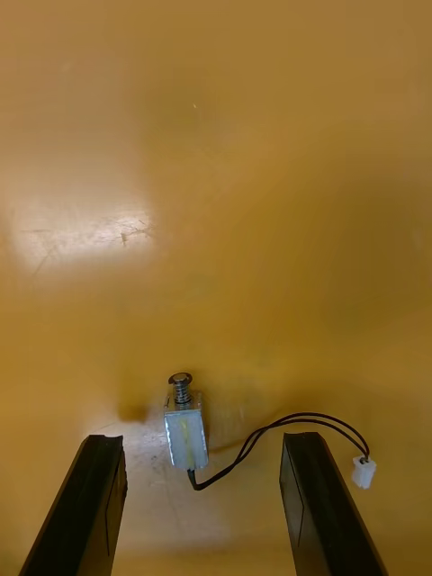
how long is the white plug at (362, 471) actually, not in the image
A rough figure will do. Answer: 1 centimeter or so.
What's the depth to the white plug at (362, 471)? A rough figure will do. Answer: The depth is 11 centimeters.
